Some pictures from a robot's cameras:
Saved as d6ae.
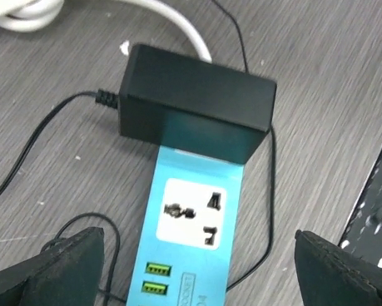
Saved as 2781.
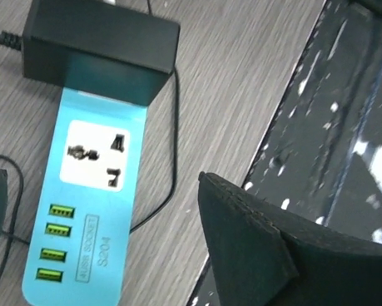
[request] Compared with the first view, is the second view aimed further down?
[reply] yes
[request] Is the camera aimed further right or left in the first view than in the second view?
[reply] left
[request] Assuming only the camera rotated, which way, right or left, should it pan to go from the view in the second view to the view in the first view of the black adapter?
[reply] left
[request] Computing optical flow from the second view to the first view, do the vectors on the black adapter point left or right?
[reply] right
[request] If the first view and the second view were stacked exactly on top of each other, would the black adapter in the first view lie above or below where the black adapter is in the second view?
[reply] below
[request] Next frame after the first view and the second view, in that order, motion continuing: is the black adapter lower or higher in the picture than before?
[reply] higher
